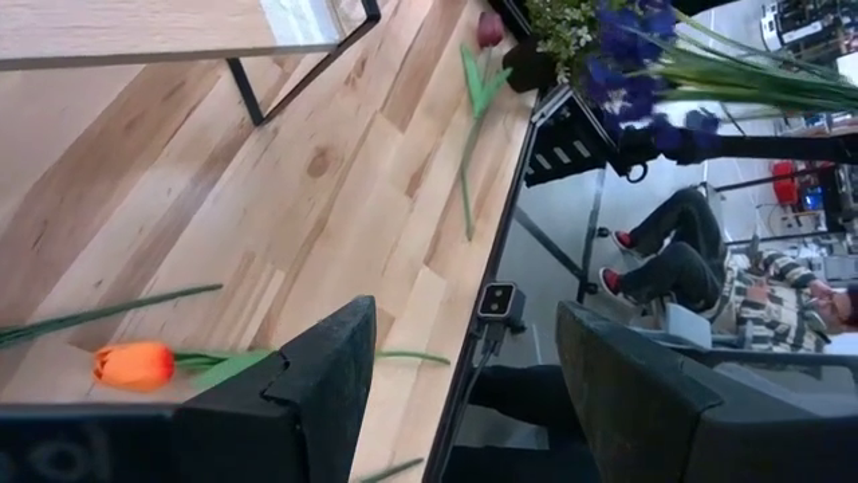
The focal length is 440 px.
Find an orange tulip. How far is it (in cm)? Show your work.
Location: (136, 366)
Edges: (134, 344), (134, 389)
Apparent size = 389 - 344 = 45 px
True size ≈ 2.9 cm
Depth = focal length · true size / apparent size = 440 · 2.9 / 45 = 28.4 cm
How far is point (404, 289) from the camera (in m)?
0.47
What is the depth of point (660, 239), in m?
2.47
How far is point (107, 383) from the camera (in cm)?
27.3
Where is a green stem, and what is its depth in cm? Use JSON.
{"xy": [424, 356], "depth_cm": 47.5}
